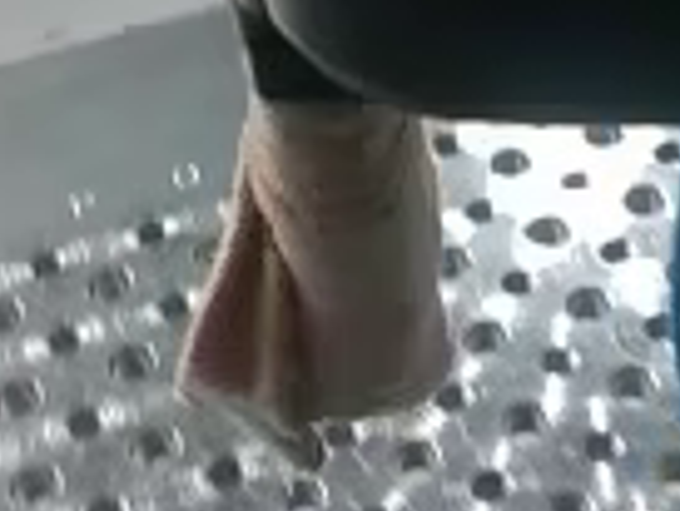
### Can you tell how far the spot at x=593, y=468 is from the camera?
10 in

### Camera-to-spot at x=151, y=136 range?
13 in

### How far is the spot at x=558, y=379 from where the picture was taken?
10 in

